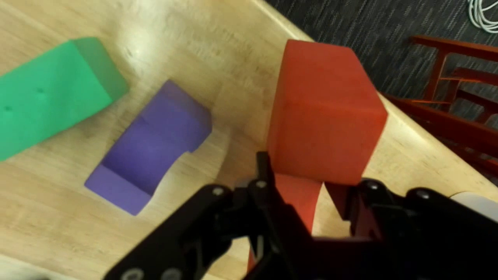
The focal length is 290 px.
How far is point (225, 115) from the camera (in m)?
0.204
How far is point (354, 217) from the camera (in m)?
0.134
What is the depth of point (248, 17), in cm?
18.2
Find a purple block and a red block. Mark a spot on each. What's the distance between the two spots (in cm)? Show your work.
Purple block: at (151, 143), depth ≈ 16.8 cm
Red block: at (327, 124), depth ≈ 11.0 cm
Gap across the image ≈ 8.8 cm
Depth gap = 16.8 − 11.0 = 5.8 cm
Distance = √(gap across the image² + depth gap²) = √(8.8² + 5.8²) = 10.5 cm
